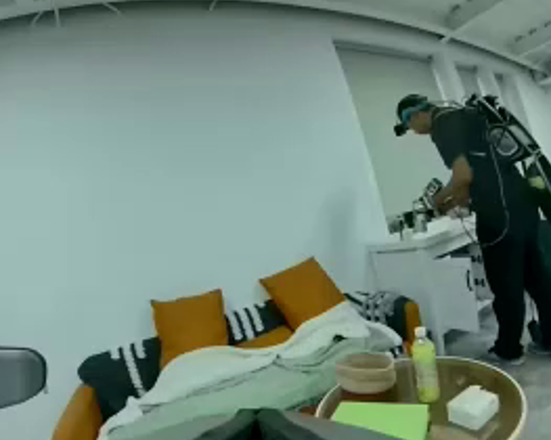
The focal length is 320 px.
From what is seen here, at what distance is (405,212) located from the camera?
2677mm

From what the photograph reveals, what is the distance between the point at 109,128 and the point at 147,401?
4.778 feet

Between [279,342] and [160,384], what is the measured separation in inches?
25.25

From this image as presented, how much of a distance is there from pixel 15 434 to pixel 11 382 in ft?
6.398

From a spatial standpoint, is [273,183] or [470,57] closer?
[273,183]

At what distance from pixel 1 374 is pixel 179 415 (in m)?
1.242

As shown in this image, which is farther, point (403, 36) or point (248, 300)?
point (403, 36)

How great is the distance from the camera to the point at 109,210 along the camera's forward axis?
5.224 ft

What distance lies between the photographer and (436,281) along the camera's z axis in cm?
180.7

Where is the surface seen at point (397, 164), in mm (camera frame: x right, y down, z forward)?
(1090, -509, 2781)

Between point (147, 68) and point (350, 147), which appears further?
point (350, 147)

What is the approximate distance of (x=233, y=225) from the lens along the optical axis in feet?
6.132

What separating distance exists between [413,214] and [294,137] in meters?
1.267

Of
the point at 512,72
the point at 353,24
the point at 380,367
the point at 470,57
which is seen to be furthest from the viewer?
the point at 512,72

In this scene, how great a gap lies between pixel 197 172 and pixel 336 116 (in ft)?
3.832

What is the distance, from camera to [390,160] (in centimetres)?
274.8

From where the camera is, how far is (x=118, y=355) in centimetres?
142.9

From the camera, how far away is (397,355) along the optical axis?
137.3cm

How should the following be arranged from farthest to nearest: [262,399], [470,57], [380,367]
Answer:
1. [470,57]
2. [262,399]
3. [380,367]

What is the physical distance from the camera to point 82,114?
1.607m

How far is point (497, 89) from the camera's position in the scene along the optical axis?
149.82 inches

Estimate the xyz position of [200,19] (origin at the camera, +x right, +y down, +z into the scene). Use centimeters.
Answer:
(-50.8, -141.4, 203.0)

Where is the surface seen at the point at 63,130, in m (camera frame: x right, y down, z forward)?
(-1.168, -0.523, 1.549)
